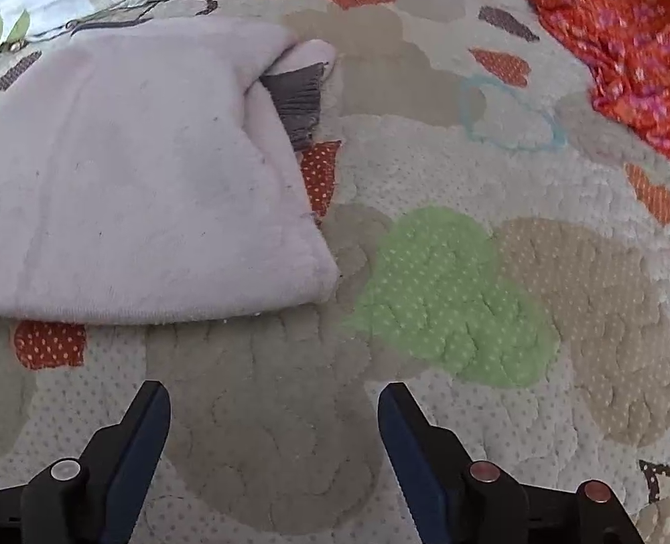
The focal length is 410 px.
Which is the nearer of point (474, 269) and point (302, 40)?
point (474, 269)

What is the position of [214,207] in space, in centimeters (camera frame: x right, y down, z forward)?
(-4.7, -2.5, 15.4)

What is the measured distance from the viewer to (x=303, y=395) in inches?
5.48

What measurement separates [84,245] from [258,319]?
80 millimetres

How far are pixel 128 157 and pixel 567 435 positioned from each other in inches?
8.81

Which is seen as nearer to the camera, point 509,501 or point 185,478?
point 509,501

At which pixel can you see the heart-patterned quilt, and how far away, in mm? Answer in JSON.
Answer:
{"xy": [515, 300], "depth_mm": 166}

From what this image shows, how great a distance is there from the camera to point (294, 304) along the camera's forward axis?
146 mm

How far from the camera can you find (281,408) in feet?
0.445

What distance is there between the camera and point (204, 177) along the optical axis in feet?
0.523

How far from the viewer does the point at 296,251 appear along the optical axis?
0.475 ft

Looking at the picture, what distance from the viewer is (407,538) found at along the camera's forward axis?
11.3cm

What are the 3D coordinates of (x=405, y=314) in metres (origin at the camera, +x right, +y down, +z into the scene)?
(0.028, 0.017, 0.159)

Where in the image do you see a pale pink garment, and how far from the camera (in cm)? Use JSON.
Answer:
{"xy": [125, 194], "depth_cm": 16.0}

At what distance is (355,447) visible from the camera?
5.11 inches

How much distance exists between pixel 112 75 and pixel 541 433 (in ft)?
0.945

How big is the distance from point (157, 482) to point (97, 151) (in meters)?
0.154

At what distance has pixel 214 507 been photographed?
4.53 inches

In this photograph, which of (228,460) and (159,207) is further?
(159,207)
